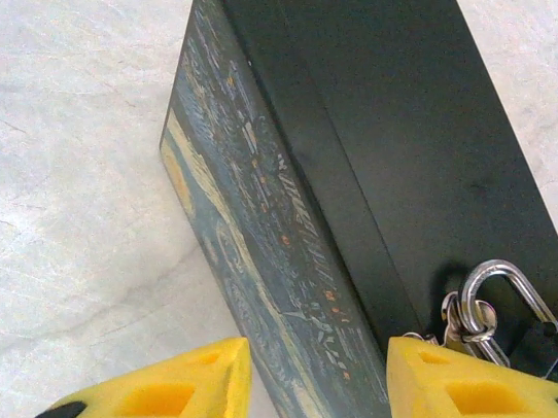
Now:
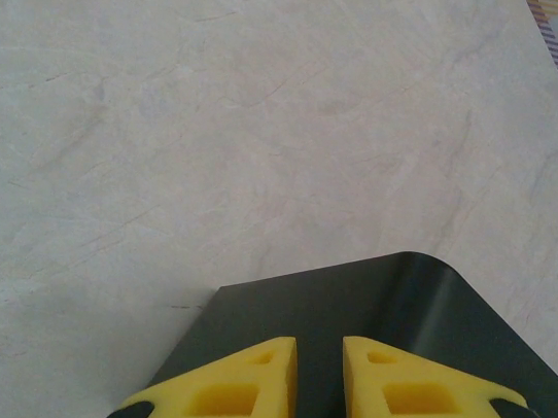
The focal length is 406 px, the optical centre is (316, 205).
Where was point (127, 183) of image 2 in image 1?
hidden
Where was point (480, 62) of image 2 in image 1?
out of view
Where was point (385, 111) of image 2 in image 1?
hidden
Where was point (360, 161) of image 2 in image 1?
hidden
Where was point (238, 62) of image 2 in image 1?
out of view
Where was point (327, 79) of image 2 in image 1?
hidden
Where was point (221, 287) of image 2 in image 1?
hidden
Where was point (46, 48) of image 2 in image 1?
out of view
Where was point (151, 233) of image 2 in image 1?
hidden
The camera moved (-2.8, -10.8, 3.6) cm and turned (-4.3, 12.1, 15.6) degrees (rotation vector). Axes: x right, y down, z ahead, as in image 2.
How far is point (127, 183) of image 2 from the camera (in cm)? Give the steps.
Same point in image 1: hidden, so can't triangulate
Estimated depth ≈ 23.5 cm
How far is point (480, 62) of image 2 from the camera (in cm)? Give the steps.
Same point in image 1: out of view, so can't triangulate
Estimated depth ≈ 46.1 cm
